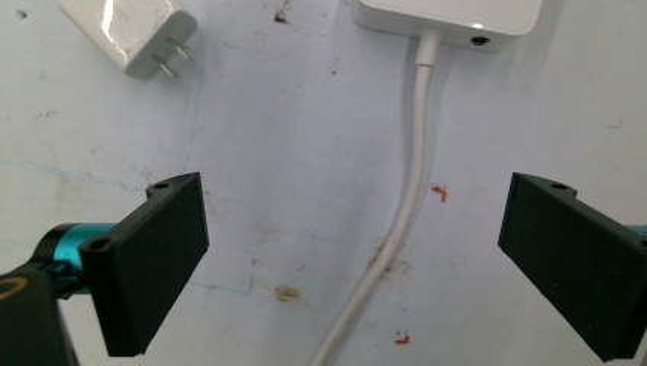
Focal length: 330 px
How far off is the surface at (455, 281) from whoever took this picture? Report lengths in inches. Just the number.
8.0

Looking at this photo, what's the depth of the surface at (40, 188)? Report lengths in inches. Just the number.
8.2

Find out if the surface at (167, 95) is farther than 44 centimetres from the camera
no

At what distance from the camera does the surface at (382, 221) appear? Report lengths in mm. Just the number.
199

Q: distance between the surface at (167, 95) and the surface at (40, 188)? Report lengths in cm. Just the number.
10.5

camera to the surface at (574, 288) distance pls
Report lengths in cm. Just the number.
7.6

